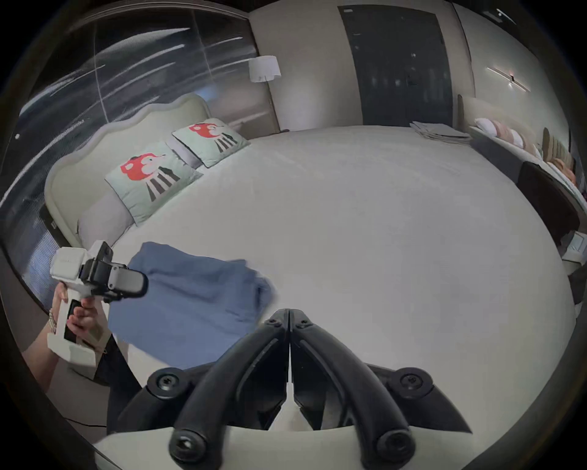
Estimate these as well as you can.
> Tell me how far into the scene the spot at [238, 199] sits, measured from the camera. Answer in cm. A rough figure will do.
about 46 centimeters
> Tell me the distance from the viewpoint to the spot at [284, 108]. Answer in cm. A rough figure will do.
about 230 centimeters
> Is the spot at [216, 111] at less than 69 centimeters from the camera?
nope
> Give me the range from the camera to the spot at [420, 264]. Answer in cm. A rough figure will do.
about 20 centimeters
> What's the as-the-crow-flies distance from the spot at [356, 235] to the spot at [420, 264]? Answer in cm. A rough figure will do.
about 11 centimeters
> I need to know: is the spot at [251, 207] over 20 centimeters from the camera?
yep
